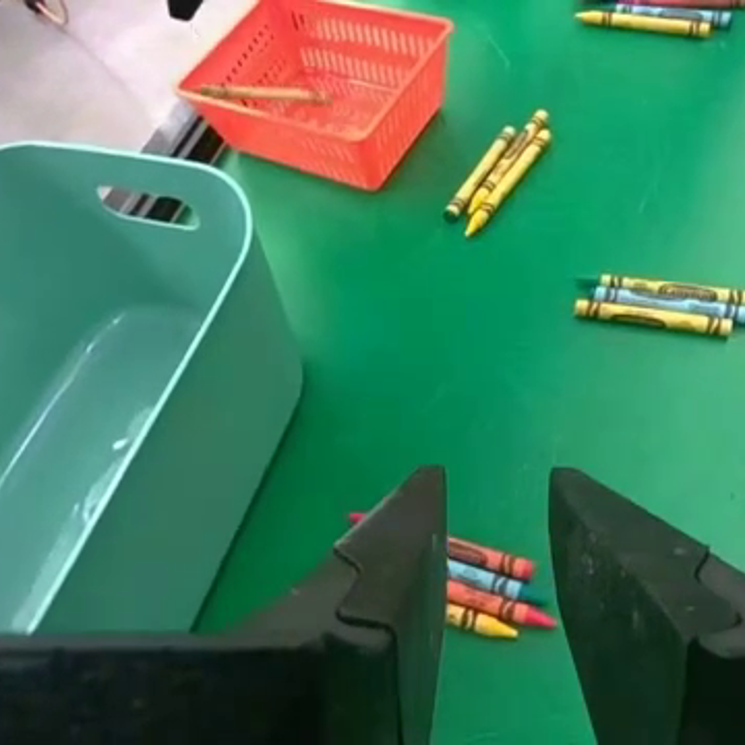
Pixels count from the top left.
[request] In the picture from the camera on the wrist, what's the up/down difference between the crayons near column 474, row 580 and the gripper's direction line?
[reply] down 0.13 meters
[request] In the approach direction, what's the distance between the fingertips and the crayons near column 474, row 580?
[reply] approximately 0.15 meters
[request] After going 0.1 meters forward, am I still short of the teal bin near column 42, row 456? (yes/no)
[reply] yes
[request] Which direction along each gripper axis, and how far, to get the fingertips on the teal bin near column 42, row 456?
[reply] left 0.23 meters; down 0.11 meters; forward 0.24 meters
